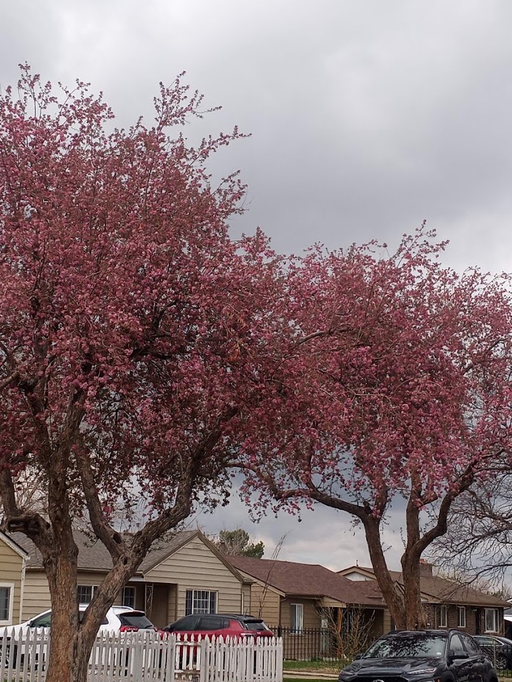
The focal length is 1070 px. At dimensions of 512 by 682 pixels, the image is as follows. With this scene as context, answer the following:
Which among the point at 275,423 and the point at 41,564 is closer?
the point at 275,423

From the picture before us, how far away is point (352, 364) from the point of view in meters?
19.2

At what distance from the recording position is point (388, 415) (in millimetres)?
19362

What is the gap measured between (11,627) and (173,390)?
34.8ft

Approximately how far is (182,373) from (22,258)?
2.88 meters

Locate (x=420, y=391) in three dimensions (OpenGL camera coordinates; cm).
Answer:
(303, -94, -1989)

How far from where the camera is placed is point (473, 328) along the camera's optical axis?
2523cm

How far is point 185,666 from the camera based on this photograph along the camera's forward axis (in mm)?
22697

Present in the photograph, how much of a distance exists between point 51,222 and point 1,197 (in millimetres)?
1417

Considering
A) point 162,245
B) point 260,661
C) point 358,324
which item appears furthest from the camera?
point 260,661

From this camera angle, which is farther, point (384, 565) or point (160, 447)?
point (384, 565)

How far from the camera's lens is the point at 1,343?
1545 cm

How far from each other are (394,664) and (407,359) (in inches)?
219

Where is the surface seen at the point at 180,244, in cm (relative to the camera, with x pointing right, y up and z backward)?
(-113, 145, -1602)

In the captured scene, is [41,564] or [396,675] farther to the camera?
[41,564]

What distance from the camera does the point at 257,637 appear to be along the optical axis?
2793cm

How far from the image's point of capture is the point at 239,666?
73.8ft

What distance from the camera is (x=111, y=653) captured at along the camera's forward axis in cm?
1964

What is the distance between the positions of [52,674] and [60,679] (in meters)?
0.18

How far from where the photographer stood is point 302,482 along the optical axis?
23.3m

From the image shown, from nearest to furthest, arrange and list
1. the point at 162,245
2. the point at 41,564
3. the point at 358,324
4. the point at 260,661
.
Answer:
the point at 162,245 < the point at 358,324 < the point at 260,661 < the point at 41,564

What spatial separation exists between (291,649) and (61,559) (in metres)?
28.1

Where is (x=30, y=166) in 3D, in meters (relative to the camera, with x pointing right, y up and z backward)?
(-3.48, 2.70, -16.46)
